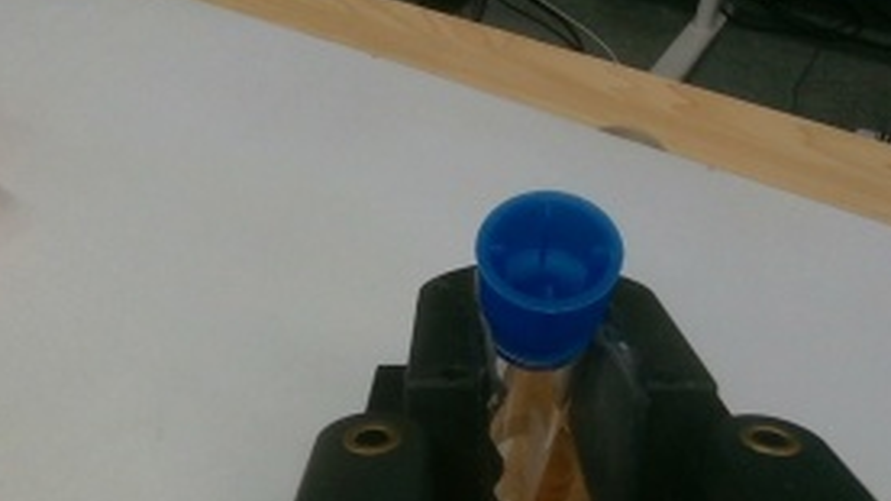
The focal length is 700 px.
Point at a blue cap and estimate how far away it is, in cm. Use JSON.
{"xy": [550, 244], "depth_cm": 8.5}
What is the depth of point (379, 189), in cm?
33.3
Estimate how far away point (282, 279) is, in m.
0.295
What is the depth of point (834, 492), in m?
0.063
